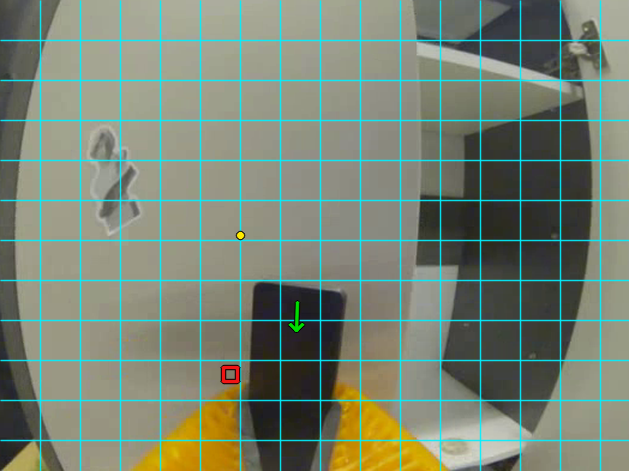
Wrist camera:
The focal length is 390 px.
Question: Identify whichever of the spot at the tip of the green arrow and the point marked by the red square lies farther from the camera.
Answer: the point marked by the red square

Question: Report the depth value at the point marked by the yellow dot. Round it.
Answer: about 19 centimeters

